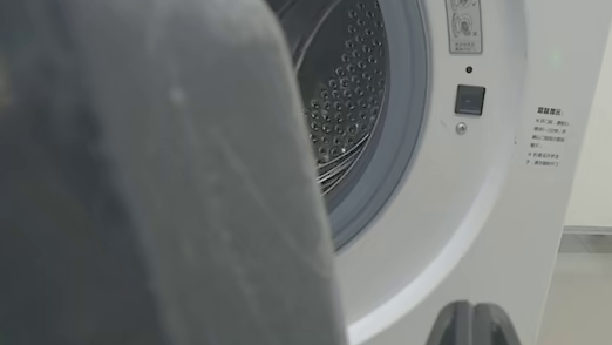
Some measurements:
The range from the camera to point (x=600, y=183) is 1.114 m.
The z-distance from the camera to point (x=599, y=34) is 0.375 m.
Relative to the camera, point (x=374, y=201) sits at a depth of 0.437 m.
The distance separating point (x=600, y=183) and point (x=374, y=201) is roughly 0.882 m.
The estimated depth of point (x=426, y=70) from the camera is 0.402 m.
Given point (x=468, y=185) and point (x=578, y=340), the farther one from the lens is point (x=578, y=340).
